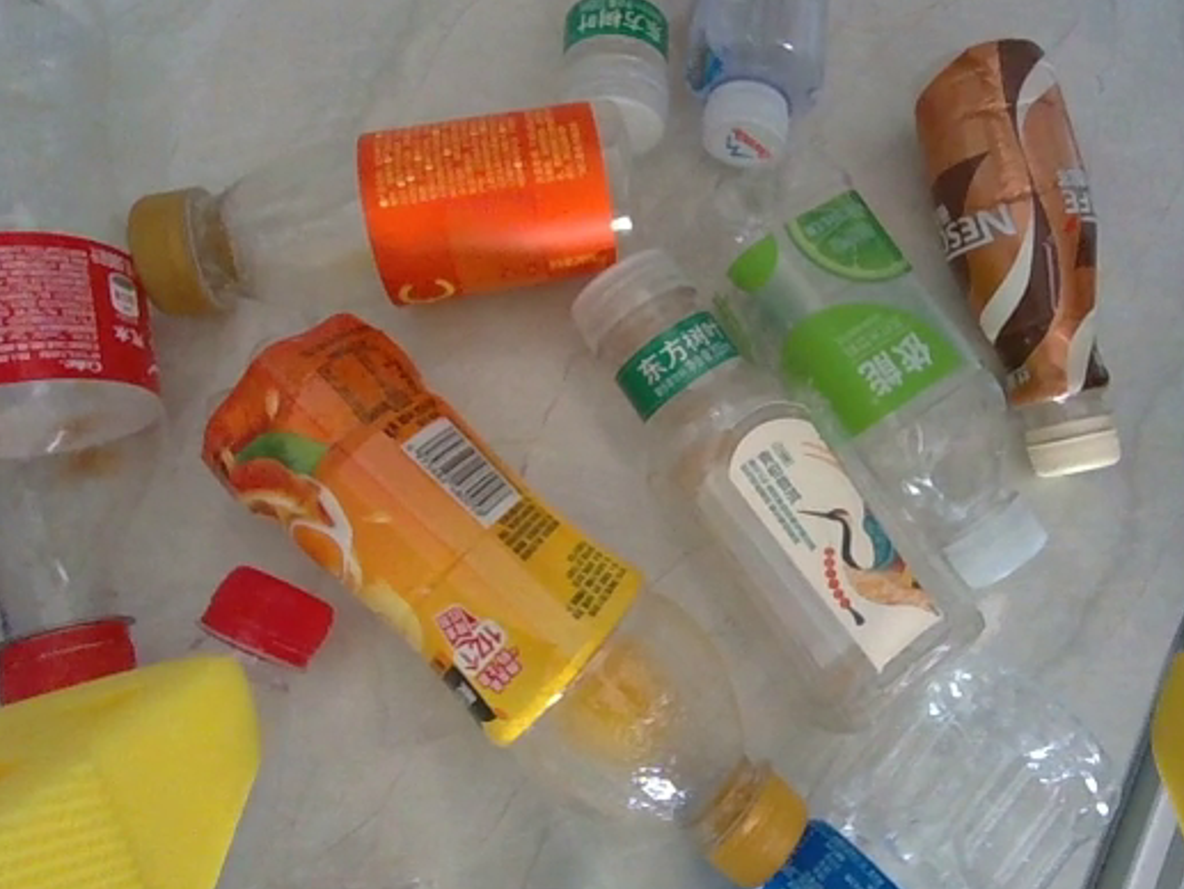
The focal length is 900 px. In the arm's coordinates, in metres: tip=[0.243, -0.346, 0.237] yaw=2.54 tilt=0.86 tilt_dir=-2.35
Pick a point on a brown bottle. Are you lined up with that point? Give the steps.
Brown bottle: at (1008, 232)
Spot straight below the gripper: (574, 723)
Error right in the picture ≈ 0.149 m
Error up in the picture ≈ 0.165 m
Picture right, in the arm's axes = (cos(yaw), sin(yaw)) = (cos(2.54), sin(2.54)) = (-0.824, 0.566)
Picture up, in the arm's axes = (-sin(yaw), cos(yaw)) = (-0.566, -0.824)
Move = error right × picture right + error up × picture up = 0.149 × (-0.824, 0.566) + 0.165 × (-0.566, -0.824) = (-0.216, -0.052) m
New position = tip + move = (0.243, -0.346) + (-0.216, -0.052) = (0.027, -0.398) m
Length of the move = √((-0.216)² + (-0.052)²) = 0.222 m
Lined up (within 0.02 m)? 0.222 ≥ 0.02, so no
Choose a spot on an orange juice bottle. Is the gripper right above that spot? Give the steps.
Orange juice bottle: at (415, 544)
Spot straight below the gripper: (574, 723)
Error right in the picture ≈ -0.046 m
Error up in the picture ≈ 0.045 m
Picture right, in the arm's axes = (cos(yaw), sin(yaw)) = (cos(2.54), sin(2.54)) = (-0.824, 0.566)
Picture up, in the arm's axes = (-sin(yaw), cos(yaw)) = (-0.566, -0.824)
Move = error right × picture right + error up × picture up = -0.046 × (-0.824, 0.566) + 0.045 × (-0.566, -0.824) = (0.012, -0.063) m
New position = tip + move = (0.243, -0.346) + (0.012, -0.063) = (0.255, -0.409) m
Length of the move = √(0.012² + (-0.063)²) = 0.064 m
Lined up (within 0.02 m)? 0.064 ≥ 0.02, so no
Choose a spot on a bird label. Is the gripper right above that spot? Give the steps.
Bird label: at (814, 544)
Spot straight below the gripper: (574, 723)
Error right in the picture ≈ 0.066 m
Error up in the picture ≈ 0.048 m
Picture right, in the arm's axes = (cos(yaw), sin(yaw)) = (cos(2.54), sin(2.54)) = (-0.824, 0.566)
Picture up, in the arm's axes = (-sin(yaw), cos(yaw)) = (-0.566, -0.824)
Move = error right × picture right + error up × picture up = 0.066 × (-0.824, 0.566) + 0.048 × (-0.566, -0.824) = (-0.082, -0.002) m
New position = tip + move = (0.243, -0.346) + (-0.082, -0.002) = (0.161, -0.348) m
Length of the move = √((-0.082)² + (-0.002)²) = 0.082 m
Lined up (within 0.02 m)? 0.082 ≥ 0.02, so no
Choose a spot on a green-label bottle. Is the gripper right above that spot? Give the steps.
Green-label bottle: at (882, 372)
Spot straight below the gripper: (574, 723)
Error right in the picture ≈ 0.092 m
Error up in the picture ≈ 0.104 m
Picture right, in the arm's axes = (cos(yaw), sin(yaw)) = (cos(2.54), sin(2.54)) = (-0.824, 0.566)
Picture up, in the arm's axes = (-sin(yaw), cos(yaw)) = (-0.566, -0.824)
Move = error right × picture right + error up × picture up = 0.092 × (-0.824, 0.566) + 0.104 × (-0.566, -0.824) = (-0.135, -0.034) m
New position = tip + move = (0.243, -0.346) + (-0.135, -0.034) = (0.108, -0.380) m
Length of the move = √((-0.135)² + (-0.034)²) = 0.139 m
Lined up (within 0.02 m)? 0.139 ≥ 0.02, so no
